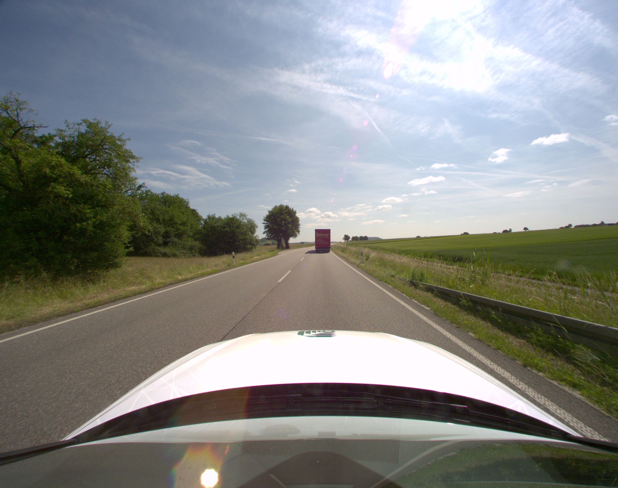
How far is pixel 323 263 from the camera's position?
61.1 feet

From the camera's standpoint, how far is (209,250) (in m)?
60.7

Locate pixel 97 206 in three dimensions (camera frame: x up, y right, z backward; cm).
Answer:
(188, -1153, -1237)

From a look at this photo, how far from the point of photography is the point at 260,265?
56.2 ft

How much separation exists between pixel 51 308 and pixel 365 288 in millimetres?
9403

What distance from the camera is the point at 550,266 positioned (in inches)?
563

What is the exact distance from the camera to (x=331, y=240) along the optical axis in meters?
37.4

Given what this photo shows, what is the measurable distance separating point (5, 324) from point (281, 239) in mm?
62678

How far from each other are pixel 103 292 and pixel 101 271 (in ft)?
19.2

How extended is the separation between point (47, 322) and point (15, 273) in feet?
28.3

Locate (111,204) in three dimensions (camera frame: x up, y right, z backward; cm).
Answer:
(224, -1195, -1370)

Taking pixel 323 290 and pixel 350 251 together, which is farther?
pixel 350 251

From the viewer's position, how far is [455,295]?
18.3ft

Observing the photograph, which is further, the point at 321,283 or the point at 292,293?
the point at 321,283

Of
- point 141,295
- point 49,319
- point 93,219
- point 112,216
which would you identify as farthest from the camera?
point 112,216

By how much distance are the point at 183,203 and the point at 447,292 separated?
289 ft

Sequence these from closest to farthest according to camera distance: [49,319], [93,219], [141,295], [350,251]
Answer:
1. [49,319]
2. [141,295]
3. [93,219]
4. [350,251]

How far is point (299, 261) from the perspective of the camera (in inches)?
828

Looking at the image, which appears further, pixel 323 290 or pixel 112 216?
pixel 112 216

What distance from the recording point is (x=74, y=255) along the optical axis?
11.2m

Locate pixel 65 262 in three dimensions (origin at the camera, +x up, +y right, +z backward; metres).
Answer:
(-0.96, -12.16, -11.37)

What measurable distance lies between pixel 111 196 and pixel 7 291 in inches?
250

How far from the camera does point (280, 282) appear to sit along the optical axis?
931 cm
